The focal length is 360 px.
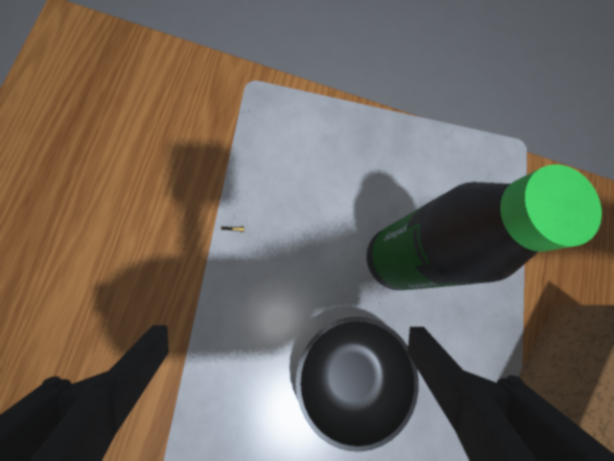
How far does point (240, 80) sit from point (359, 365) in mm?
236

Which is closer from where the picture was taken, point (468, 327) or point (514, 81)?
point (468, 327)

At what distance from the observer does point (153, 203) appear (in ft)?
0.852

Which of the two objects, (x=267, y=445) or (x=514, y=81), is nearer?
(x=267, y=445)

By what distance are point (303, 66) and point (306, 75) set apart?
37mm

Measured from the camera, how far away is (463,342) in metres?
0.271

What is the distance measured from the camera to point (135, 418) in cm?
23.1

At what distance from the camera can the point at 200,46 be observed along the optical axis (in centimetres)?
29.0

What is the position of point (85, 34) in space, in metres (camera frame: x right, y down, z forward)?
(-0.171, -0.152, 0.278)

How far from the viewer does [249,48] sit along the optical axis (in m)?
1.325

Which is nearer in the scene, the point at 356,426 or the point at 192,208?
the point at 356,426

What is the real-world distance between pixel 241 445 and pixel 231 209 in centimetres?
16.0

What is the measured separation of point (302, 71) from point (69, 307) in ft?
4.199

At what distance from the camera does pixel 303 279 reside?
264 millimetres

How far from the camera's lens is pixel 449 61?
4.717 feet

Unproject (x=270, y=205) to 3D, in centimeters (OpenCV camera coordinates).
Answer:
(-2.8, -1.9, 27.1)

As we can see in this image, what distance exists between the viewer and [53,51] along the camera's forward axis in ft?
0.892
